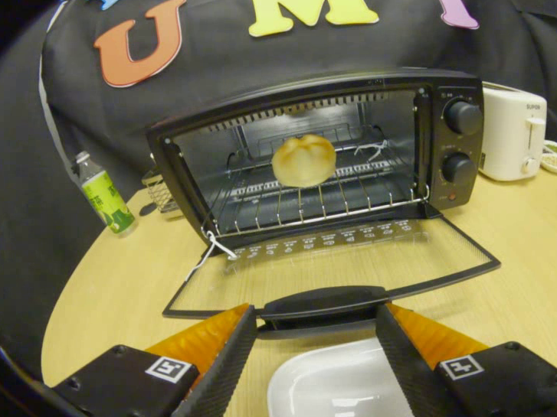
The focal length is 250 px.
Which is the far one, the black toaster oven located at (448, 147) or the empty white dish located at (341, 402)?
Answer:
black toaster oven
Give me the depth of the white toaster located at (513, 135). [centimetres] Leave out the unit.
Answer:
21.1
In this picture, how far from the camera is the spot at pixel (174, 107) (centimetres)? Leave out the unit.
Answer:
56.5
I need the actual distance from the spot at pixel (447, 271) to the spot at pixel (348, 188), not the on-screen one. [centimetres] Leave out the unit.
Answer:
17.3
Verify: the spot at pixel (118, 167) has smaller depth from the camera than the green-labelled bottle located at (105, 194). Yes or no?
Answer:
no
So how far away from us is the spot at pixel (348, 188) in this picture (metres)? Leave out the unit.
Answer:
0.319
